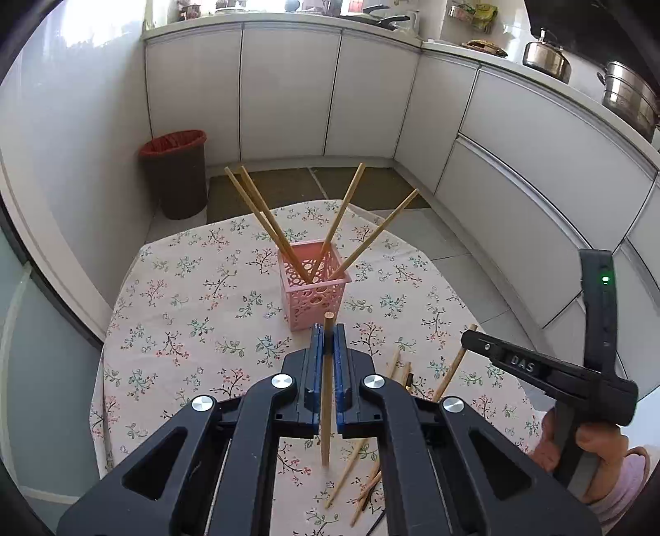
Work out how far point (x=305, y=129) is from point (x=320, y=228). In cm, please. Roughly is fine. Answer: 78 cm
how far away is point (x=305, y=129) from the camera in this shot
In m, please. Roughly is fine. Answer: 1.02 m
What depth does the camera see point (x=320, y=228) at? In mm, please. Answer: 492 mm
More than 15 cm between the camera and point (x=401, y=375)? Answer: yes
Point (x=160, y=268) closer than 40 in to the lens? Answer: yes
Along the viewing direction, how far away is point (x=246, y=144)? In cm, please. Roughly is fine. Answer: 99 cm
